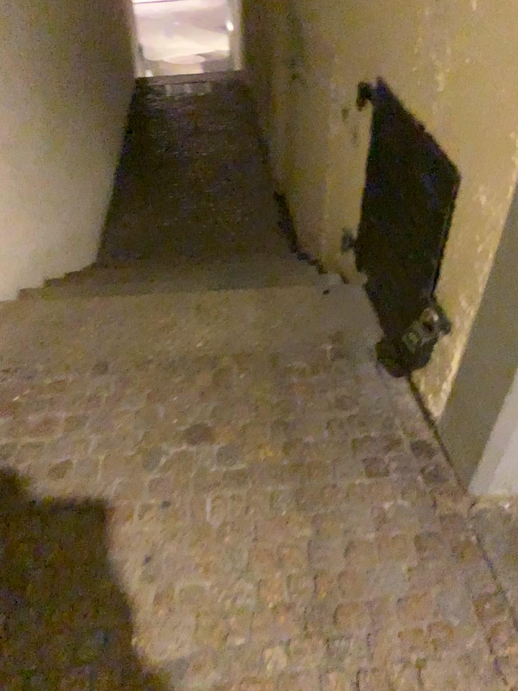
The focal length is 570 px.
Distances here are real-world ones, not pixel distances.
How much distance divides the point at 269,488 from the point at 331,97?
5.44 ft

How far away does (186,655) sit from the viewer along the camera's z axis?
1111 mm

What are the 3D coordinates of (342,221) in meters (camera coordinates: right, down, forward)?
(0.35, -0.48, 2.36)

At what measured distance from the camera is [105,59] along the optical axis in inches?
181

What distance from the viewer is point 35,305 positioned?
78.5 inches

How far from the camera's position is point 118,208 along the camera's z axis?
4.35 m

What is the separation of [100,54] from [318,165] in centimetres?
249

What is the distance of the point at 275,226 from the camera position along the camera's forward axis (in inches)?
159

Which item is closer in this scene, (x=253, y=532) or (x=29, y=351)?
(x=253, y=532)

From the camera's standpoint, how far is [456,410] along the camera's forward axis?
1.31 metres

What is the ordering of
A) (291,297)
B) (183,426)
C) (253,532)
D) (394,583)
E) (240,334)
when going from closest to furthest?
(394,583) → (253,532) → (183,426) → (240,334) → (291,297)

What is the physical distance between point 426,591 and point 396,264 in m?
0.92

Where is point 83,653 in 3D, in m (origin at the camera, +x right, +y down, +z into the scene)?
(-0.35, 0.63, 1.13)

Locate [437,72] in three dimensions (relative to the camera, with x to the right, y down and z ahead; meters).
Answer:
(0.42, -0.62, 1.33)

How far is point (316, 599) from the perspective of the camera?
119cm

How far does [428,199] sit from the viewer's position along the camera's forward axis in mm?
1431

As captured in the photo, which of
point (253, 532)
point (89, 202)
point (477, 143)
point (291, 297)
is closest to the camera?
point (477, 143)

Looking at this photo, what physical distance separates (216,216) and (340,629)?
340 centimetres

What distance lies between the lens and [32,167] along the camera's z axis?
99.4 inches

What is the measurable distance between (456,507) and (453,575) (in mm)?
164

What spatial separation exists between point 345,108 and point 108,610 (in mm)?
1839

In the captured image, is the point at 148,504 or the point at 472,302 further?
the point at 148,504

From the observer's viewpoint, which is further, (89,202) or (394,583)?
(89,202)
